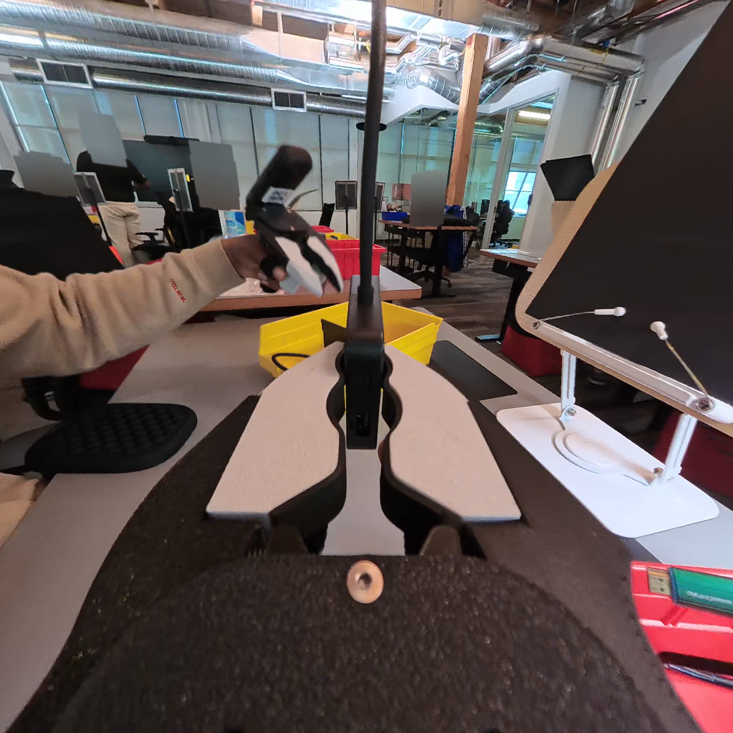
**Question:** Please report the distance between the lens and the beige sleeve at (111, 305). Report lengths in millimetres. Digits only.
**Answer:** 430

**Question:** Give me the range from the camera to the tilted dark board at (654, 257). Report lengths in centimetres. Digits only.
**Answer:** 32.8

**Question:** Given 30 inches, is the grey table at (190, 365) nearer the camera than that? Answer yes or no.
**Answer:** yes

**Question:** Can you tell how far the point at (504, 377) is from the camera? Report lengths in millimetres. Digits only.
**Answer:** 619

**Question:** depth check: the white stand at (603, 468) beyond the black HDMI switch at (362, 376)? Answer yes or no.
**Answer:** yes

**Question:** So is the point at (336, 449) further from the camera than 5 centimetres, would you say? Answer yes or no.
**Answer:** yes

